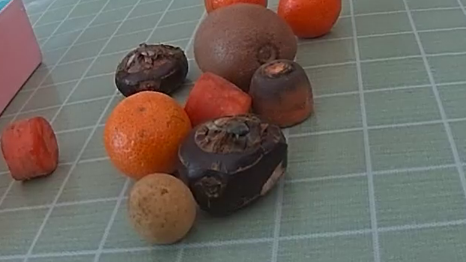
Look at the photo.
To put a marker next to the brown kiwi on the side nearest the carrot chunk, should it go on the right or left of the brown kiwi in the photo?
left

Turn the image a quarter turn counterclockwise. Which of the brown kiwi or the carrot chunk would then be further left?
the brown kiwi

Suppose this photo were printed on window glass so it reads correctly from indoors. Seen from outdoors, is the brown kiwi to the left or right of the carrot chunk?
left

